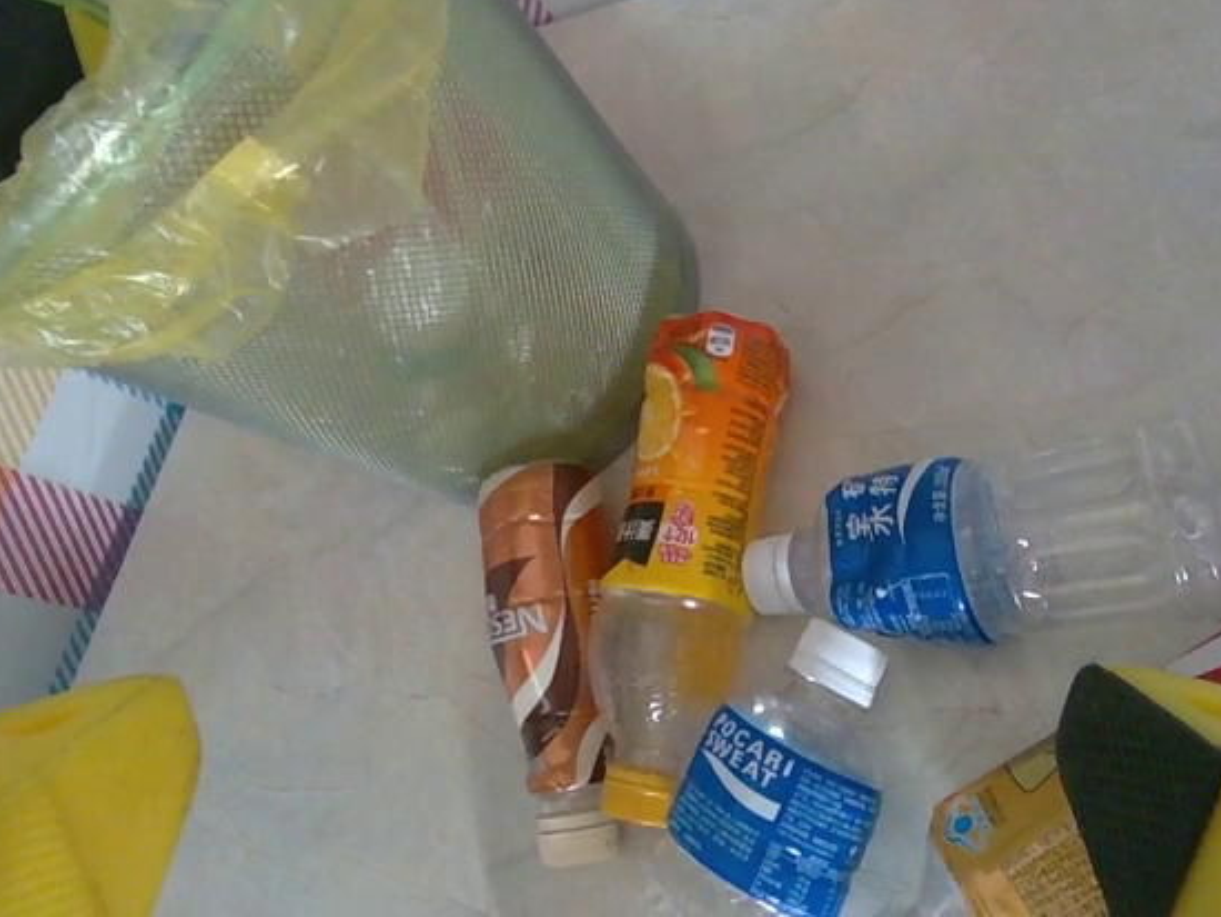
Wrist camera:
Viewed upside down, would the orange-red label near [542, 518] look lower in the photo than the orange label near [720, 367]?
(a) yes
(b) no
(b)
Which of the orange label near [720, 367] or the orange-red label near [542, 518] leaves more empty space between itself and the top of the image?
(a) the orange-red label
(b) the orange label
(a)
